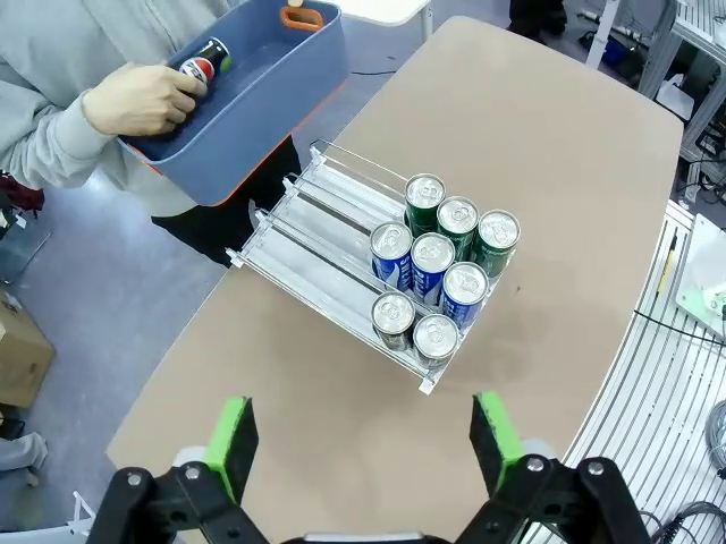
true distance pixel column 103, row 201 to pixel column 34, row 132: 183.6 cm.
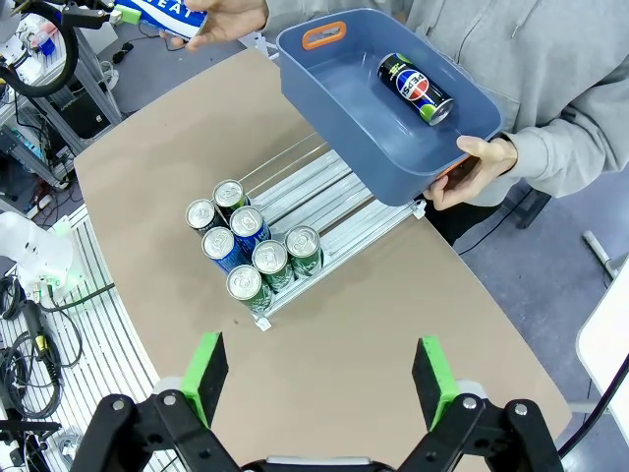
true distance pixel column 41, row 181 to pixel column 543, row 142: 251.6 cm.
